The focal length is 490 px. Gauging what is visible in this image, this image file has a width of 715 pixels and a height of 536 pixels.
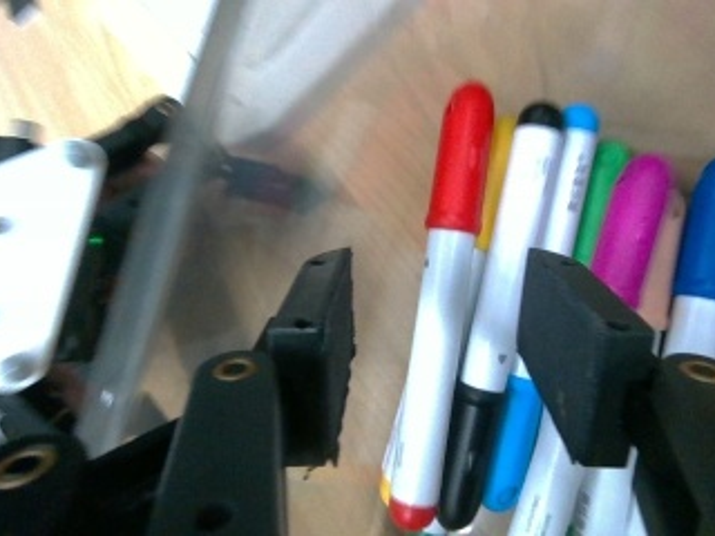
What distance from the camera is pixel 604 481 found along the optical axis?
5.54 inches

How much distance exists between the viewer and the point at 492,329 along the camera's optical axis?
152 millimetres

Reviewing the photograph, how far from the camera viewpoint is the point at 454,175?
0.147m

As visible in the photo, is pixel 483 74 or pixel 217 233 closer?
pixel 483 74

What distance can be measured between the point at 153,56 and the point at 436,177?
21.0cm

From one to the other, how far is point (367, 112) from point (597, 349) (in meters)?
0.175

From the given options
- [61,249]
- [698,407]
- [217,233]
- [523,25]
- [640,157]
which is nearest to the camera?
[698,407]

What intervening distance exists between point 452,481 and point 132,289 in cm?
13.0

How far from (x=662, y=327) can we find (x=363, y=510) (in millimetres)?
133

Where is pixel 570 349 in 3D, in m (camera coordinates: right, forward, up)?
(0.036, 0.079, -0.014)

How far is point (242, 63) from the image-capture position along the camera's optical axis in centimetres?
25.0

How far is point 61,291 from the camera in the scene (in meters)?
0.121

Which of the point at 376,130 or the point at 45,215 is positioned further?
the point at 376,130

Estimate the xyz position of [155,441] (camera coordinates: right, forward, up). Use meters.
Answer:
(-0.028, 0.069, -0.024)

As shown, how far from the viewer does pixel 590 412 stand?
7.2 cm

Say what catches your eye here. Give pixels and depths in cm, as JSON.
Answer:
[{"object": "black-capped marker", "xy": [530, 177], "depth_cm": 14.8}, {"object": "red-capped marker", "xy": [461, 157], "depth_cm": 14.7}]

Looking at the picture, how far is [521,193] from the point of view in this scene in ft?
0.489

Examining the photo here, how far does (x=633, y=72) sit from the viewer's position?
0.578 ft
